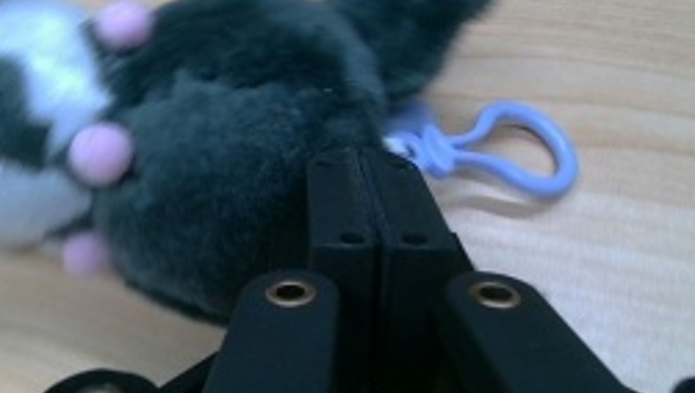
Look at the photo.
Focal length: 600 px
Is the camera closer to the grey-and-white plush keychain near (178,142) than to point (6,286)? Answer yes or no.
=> Yes.
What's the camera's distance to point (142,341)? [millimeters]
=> About 127 millimeters.
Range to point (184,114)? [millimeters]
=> About 114 millimeters.
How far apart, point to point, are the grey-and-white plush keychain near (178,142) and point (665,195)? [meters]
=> About 0.116 meters.
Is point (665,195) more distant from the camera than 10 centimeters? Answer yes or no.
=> Yes.
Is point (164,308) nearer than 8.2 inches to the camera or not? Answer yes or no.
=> Yes.
